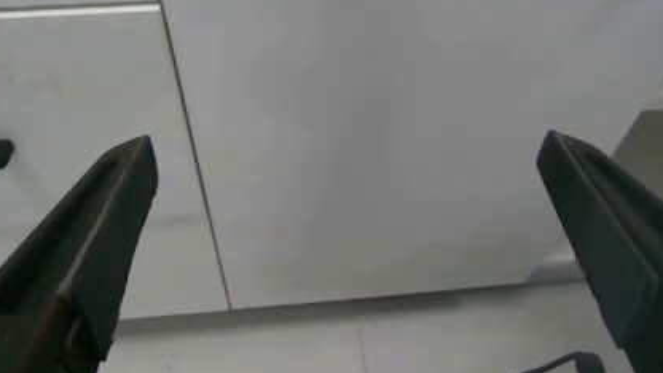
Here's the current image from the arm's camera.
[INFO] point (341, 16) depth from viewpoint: 13.3 inches.
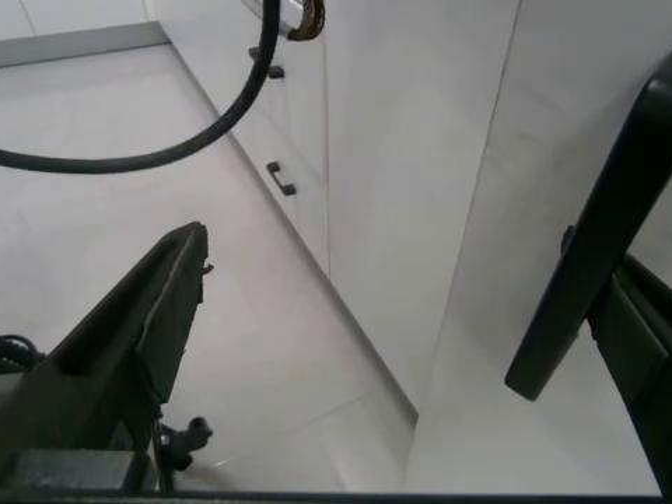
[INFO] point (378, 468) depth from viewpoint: 26.7 inches.
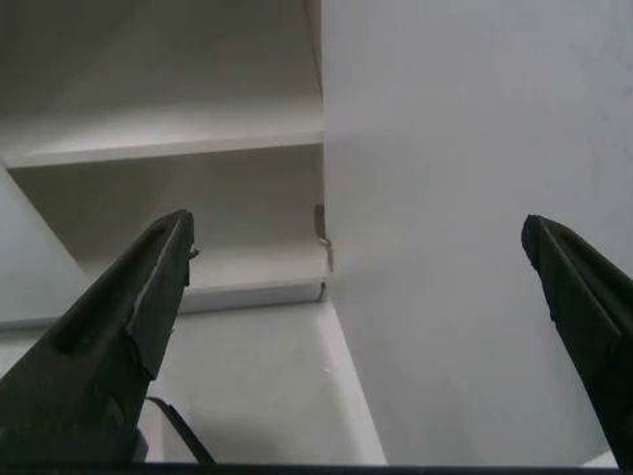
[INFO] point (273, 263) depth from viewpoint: 27.3 inches.
